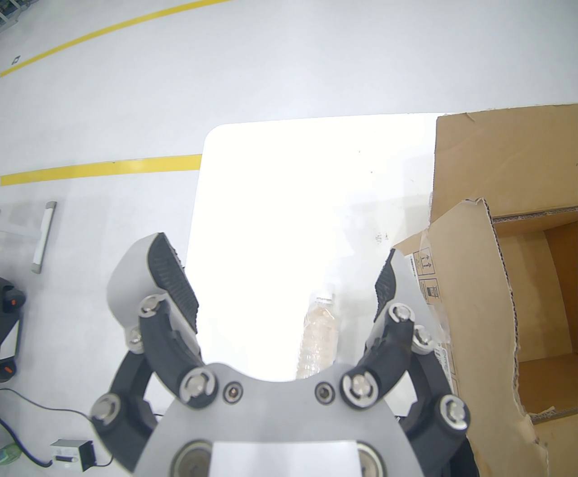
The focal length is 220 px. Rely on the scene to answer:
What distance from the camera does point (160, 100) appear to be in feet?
4.552

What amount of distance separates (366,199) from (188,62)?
5.637 ft

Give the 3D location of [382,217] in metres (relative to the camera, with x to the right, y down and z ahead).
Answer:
(0.206, -0.047, 0.430)

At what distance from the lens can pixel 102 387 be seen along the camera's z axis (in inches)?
42.45

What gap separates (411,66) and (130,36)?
2123mm

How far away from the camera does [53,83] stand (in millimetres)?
1643

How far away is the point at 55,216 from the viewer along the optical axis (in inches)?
52.79

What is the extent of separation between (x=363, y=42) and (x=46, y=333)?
261.2 centimetres

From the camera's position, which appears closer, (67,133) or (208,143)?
(208,143)

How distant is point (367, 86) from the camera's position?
1.170 m

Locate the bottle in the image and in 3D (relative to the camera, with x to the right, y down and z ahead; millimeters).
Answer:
(319, 334), at (73, 174, 402)

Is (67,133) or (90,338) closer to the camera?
(90,338)

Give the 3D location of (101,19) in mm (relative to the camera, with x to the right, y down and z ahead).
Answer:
(-1655, -2052, 1736)

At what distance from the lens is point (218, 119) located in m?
1.282

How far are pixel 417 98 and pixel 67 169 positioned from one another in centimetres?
225.6

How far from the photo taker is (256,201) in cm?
48.1

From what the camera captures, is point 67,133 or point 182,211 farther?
point 67,133

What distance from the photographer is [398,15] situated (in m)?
1.245
